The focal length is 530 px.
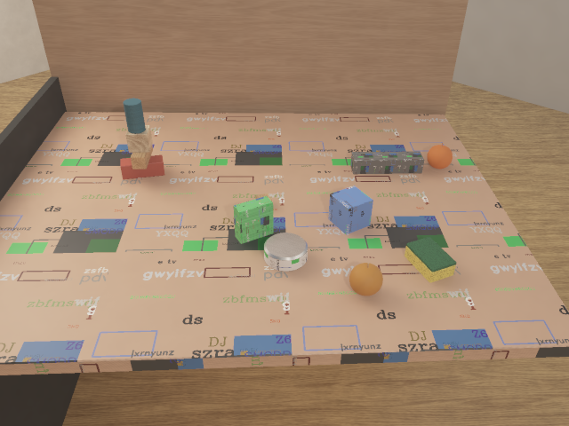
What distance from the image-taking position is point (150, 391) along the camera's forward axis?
1.623m

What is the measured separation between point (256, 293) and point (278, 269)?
7.0 centimetres

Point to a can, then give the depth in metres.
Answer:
[285,252], 1.008 metres

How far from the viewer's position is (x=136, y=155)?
1.235 meters

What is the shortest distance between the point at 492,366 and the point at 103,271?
1.281 meters

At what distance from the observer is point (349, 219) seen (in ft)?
3.577

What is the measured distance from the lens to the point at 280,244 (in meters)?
1.027

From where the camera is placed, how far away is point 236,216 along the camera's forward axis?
1.056m

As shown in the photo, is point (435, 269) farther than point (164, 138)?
No

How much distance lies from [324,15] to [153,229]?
0.764 m

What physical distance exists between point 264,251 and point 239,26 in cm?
73.6

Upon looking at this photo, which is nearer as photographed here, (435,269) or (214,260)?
(435,269)

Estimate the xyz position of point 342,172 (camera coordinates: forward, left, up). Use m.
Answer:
(1.317, -0.145, 0.101)

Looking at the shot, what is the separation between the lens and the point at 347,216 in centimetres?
108.5

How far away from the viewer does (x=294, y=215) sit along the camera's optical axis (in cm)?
116.7

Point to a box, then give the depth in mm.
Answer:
(350,209), 1076 mm

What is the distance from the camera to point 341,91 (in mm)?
1576

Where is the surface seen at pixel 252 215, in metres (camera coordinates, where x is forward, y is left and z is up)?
(1.057, 0.062, -0.004)
